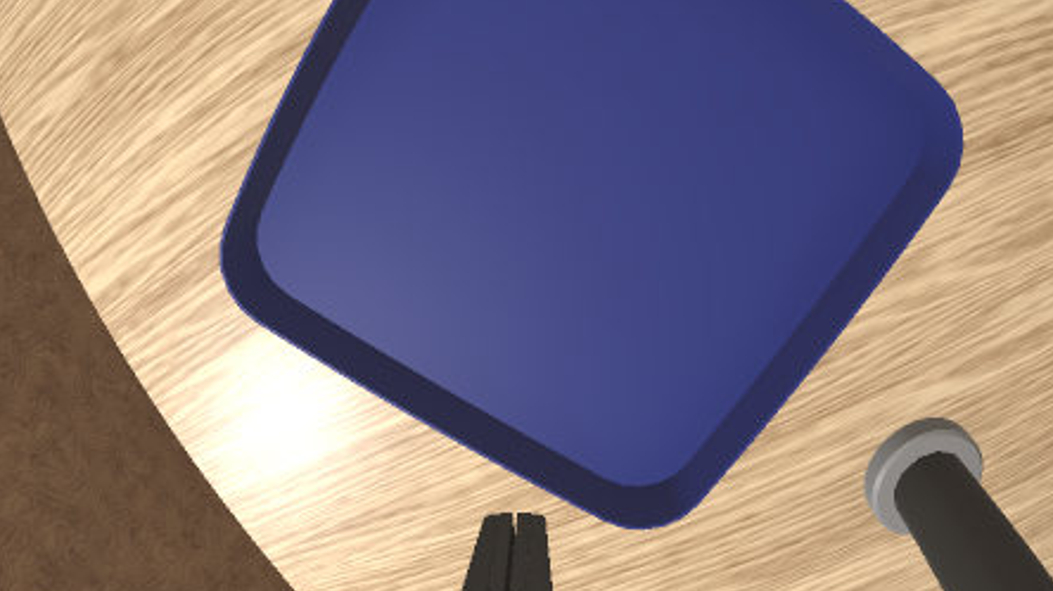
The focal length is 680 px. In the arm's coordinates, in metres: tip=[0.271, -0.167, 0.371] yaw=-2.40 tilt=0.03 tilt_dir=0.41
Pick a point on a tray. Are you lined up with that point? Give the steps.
Tray: pixel (586, 193)
Where the gripper would land: (571, 199)
Offset right in the picture ≈ 0.009 m
Offset up in the picture ≈ 0.004 m
Picture right, in the arm's axes = (cos(yaw), sin(yaw)) = (cos(-2.40), sin(-2.40)) = (-0.737, -0.675)
Picture up, in the arm's axes = (-sin(yaw), cos(yaw)) = (0.675, -0.737)
Move = offset right × picture right + offset up × picture up = 0.009 × (-0.737, -0.675) + 0.004 × (0.675, -0.737) = (-0.004, -0.009) m
Target = tip + move = (0.271, -0.167) + (-0.004, -0.009) = (0.267, -0.176) m
Length of the move = √((-0.004)² + (-0.009)²) = 0.010 m
Lined up (within 0.02 m)? 0.010 < 0.02, so yes
